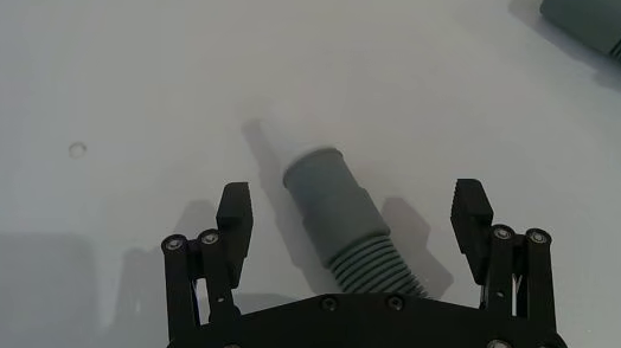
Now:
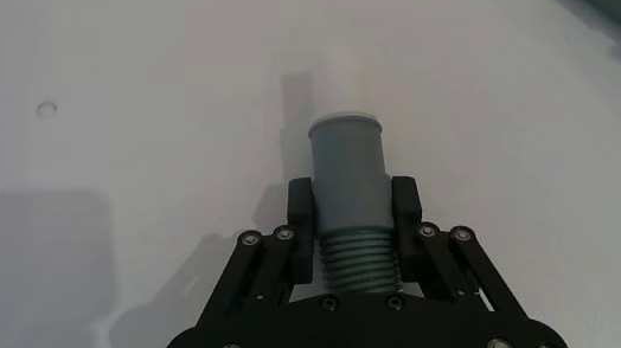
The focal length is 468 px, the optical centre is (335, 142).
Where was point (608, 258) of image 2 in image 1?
[600, 271]
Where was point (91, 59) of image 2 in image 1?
[117, 102]
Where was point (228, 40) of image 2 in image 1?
[241, 81]
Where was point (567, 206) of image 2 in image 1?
[559, 224]
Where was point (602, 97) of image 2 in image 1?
[587, 122]
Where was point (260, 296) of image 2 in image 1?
on the gripper
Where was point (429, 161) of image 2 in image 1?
[431, 186]
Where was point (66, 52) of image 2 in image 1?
[94, 97]
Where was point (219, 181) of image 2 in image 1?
hidden
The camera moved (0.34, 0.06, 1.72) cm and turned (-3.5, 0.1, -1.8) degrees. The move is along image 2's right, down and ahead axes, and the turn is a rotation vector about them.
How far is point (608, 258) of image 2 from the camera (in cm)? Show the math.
In image 1: (600, 271)
Lens distortion: small
Corrected for the turn = (600, 271) rotated by (3.5, -0.1, 1.8) degrees = (591, 249)
Shift in x = 591 - 608 = -17 px
Pixels from centre = 591 - 335 = 256 px
Depth = (focal length × move right - pixels from centre × move ahead) / shift = (468 × 0.34 - 256 × 1.72) / (-17) = (159.12 - 440.32) / (-17) = -281.2 / (-17) = 16.5 cm
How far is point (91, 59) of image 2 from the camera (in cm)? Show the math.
In image 1: (117, 102)
Lens distortion: small
Corrected for the turn = (117, 102) rotated by (3.5, -0.1, 1.8) degrees = (116, 66)
Shift in x = 116 - 91 = 25 px
Pixels from centre = 116 - 335 = -219 px
Depth = (focal length × move right - pixels from centre × move ahead) / shift = (468 × 0.34 - (-219) × 1.72) / 25 = (159.12 - (-376.68)) / 25 = 535.8 / 25 = 21.4 cm
